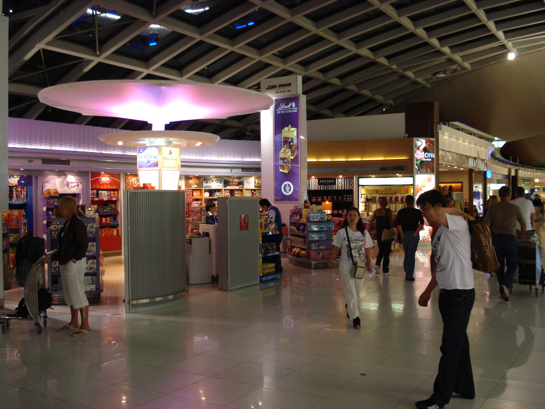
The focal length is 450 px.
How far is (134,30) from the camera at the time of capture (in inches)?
508

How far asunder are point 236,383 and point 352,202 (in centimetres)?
1151

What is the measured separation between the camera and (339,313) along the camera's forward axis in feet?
19.9

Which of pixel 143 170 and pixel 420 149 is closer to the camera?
pixel 143 170

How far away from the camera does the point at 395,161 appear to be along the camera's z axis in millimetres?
14531

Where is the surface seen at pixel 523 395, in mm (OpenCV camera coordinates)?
(1852, 1412, 3328)

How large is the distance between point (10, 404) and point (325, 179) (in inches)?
482

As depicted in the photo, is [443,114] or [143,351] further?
[443,114]

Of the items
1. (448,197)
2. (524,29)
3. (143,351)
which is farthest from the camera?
(524,29)

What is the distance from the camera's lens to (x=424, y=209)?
3314mm

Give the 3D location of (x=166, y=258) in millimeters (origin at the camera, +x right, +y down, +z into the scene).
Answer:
(-1539, 786, 6520)

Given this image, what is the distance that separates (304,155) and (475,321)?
6875 millimetres

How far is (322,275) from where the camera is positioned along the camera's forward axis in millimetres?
9250

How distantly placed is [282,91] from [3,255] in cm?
728

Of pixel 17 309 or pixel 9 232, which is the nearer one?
pixel 17 309

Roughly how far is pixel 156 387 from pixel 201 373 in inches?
17.6

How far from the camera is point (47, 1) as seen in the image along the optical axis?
43.0 feet

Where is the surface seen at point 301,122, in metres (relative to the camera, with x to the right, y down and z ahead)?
(0.75, -2.10, 11.49)

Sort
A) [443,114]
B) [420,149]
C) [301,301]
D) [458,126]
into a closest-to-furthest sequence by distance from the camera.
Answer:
[301,301] < [420,149] < [458,126] < [443,114]

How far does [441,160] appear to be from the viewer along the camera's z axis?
56.4 feet

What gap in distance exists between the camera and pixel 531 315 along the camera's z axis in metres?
5.78

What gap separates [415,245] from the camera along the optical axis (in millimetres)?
8383

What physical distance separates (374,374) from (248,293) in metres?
3.92
